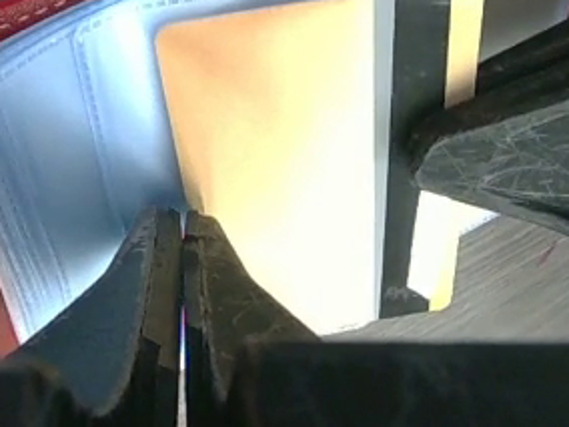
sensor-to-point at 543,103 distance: 0.131 meters
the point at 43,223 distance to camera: 0.134 meters
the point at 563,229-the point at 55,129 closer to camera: The point at 55,129
